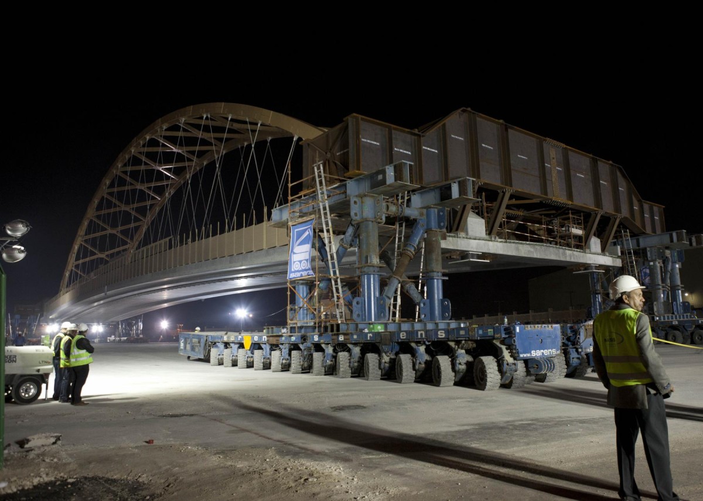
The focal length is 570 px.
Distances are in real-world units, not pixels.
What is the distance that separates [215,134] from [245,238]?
42.6 feet

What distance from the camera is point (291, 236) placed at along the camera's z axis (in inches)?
845

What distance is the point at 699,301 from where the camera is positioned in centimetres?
4462

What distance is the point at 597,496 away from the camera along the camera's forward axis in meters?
4.64

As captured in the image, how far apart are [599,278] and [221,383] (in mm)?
26616

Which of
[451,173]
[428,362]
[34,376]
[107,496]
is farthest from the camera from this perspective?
[451,173]

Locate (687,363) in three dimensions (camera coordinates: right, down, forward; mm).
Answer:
(10730, 3620, 18141)

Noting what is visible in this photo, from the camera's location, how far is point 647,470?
17.6ft

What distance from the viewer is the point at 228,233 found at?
37.7 m

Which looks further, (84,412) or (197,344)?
(197,344)

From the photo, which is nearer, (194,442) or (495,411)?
(194,442)

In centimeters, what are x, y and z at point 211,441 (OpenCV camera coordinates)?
(-177, 242, 719)

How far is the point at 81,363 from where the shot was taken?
11320 millimetres

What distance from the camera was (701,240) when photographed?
34406mm

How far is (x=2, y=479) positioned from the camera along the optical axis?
5.19m

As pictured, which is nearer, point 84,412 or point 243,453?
point 243,453

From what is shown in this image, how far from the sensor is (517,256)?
27.6 metres

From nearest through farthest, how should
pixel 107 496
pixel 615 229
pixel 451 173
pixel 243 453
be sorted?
pixel 107 496 → pixel 243 453 → pixel 451 173 → pixel 615 229

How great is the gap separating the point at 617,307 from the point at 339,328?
13.9m

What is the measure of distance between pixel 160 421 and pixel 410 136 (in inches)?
661

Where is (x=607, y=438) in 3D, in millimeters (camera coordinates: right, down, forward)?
(3150, 2313, 6996)

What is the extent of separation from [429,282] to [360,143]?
5825 mm

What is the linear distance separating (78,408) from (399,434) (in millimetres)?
6713
